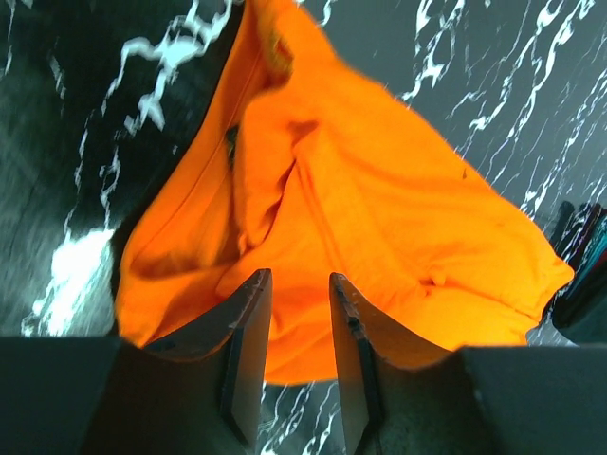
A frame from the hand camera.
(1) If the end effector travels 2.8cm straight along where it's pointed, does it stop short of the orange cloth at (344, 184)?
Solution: yes
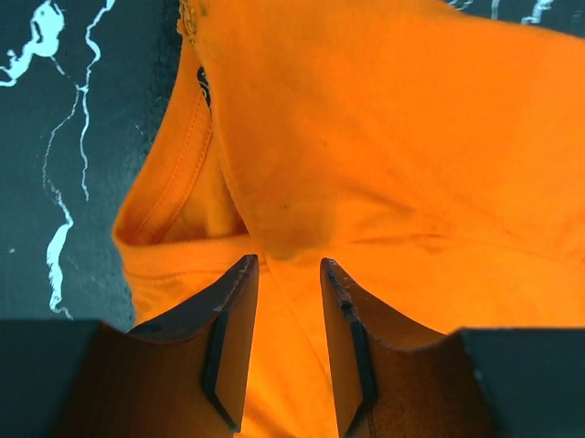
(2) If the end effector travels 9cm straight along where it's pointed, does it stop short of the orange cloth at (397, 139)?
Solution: no
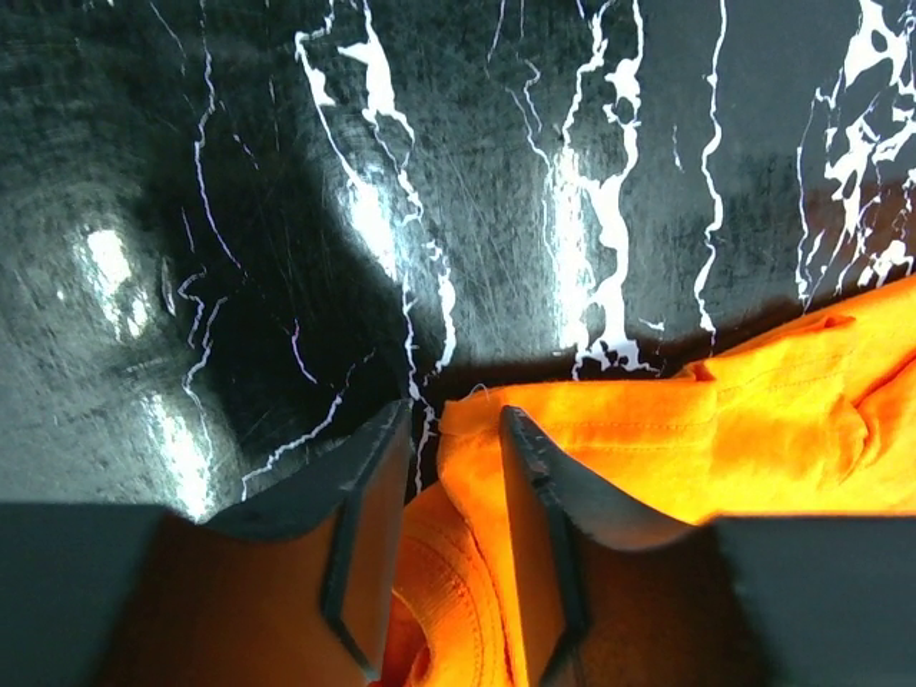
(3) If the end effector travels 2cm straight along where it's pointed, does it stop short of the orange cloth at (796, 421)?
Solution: yes
